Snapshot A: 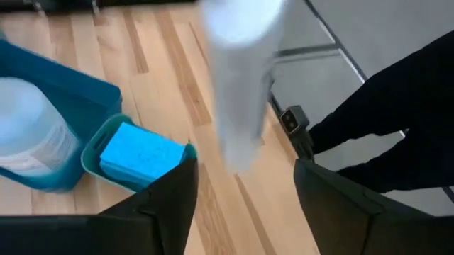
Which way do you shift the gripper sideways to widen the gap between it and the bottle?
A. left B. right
B. right

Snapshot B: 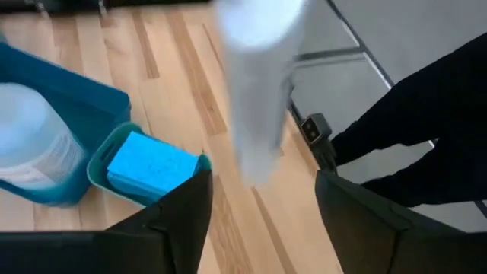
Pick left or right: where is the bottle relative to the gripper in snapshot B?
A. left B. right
A. left

